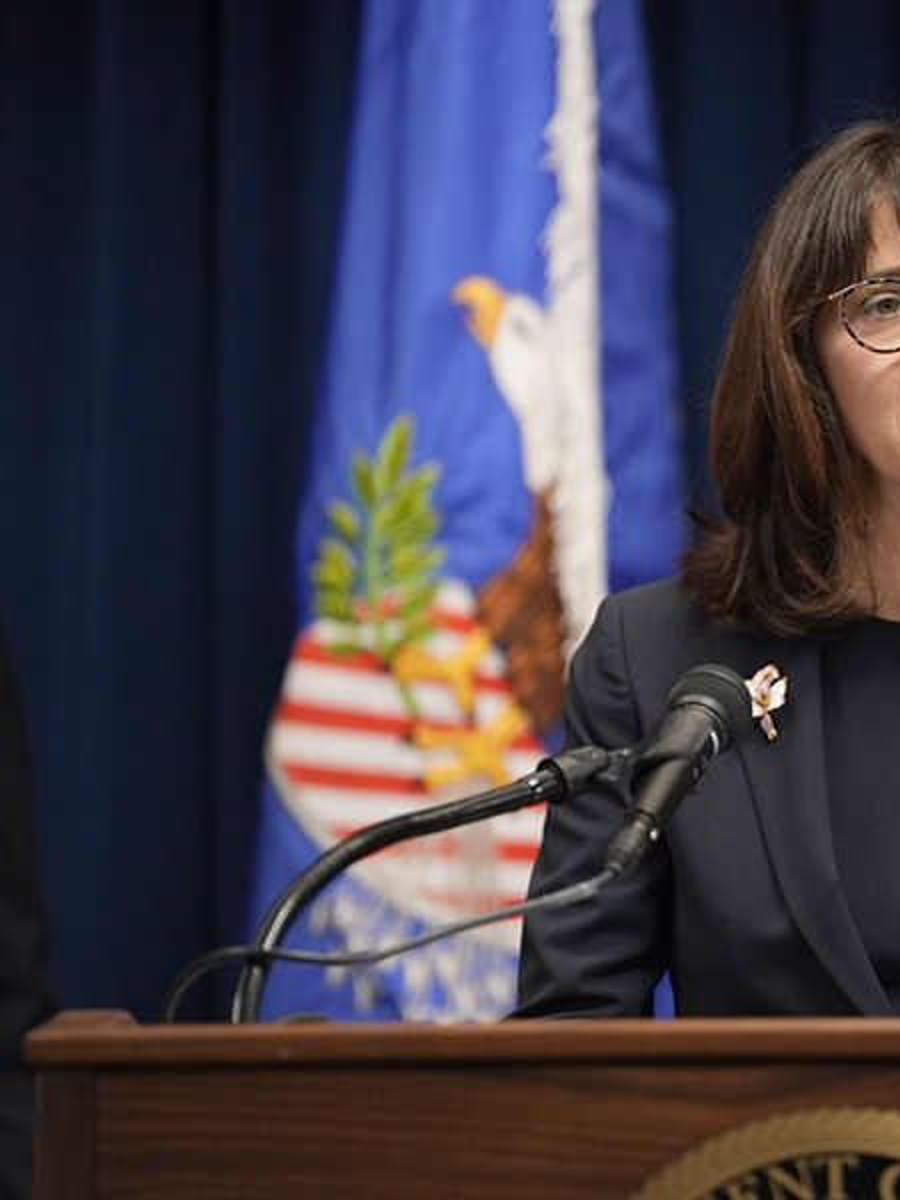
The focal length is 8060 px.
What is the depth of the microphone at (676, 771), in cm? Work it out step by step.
Edges: (748, 687), (606, 860)
Physical size parallel to the image plane ≈ 12.5 cm
Apparent size = √((748 − 606)² + (860 − 687)²) = 224 px
Depth = focal length × physical size / apparent size = 8060 × 12.5 / 224 = 449.8 cm
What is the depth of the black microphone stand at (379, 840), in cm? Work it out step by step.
Edges: (232, 1022), (614, 756)
Physical size parallel to the image plane ≈ 25.6 cm
Apparent size = √((614 − 232)² + (1022 − 756)²) = 465 px
Depth = focal length × physical size / apparent size = 8060 × 25.6 / 465 = 443.7 cm
